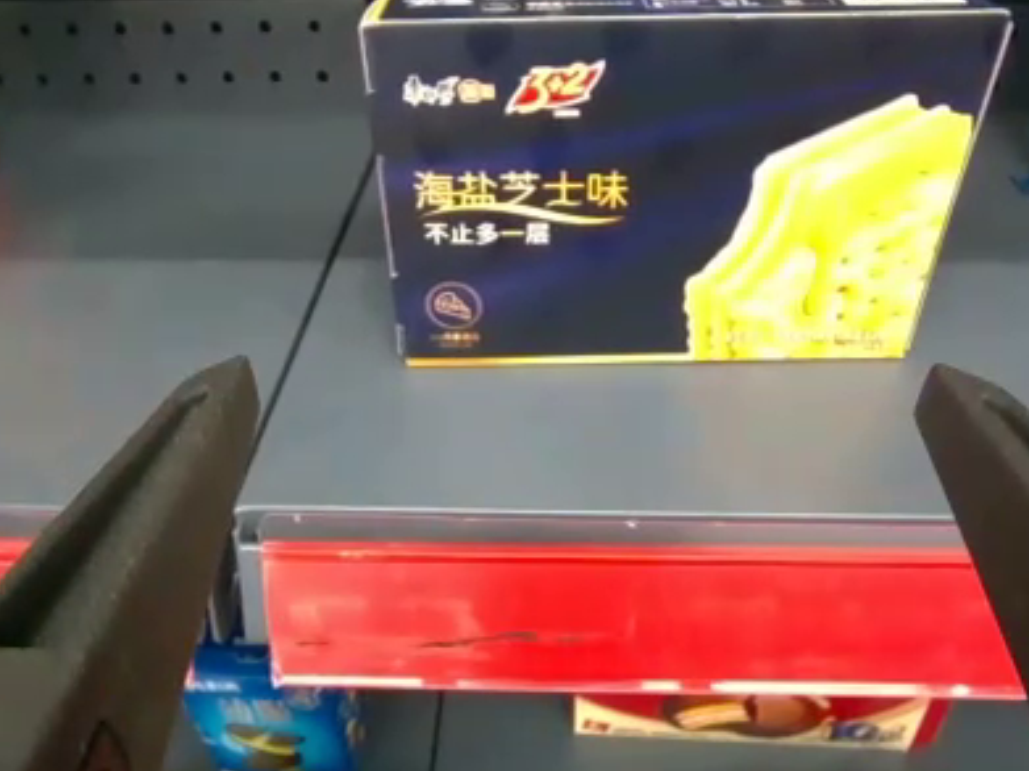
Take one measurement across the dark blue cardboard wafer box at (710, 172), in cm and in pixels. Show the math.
True size ≈ 16.7 cm
Edges: (380, 178), (964, 168)
Size in pixels = √((964 - 380)² + (178 - 168)²) = 584 px
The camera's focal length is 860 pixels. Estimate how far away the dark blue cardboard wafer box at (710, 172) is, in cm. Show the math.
Depth = focal length × true size / size in pixels = 860 × 16.7 / 584 = 24.6 cm
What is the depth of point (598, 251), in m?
0.263
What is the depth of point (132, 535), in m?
0.089
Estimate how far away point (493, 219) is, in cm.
25.7
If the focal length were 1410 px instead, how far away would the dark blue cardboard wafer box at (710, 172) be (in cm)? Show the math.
Depth = focal length × true size / size in pixels = 1410 × 16.7 / 584 = 40.3 cm
